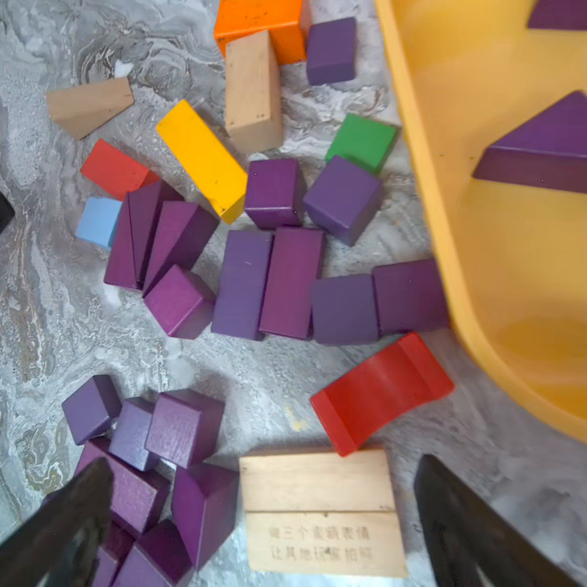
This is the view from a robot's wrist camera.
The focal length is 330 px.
Determine whether the purple cube at <93, 406> is narrower than 0.93 inches. True or false? Answer: False
what is distance of the purple cube at <93, 406> to the camera Answer: 8.4 inches
Say the depth of the yellow-orange storage bin. Answer: 6.0 inches
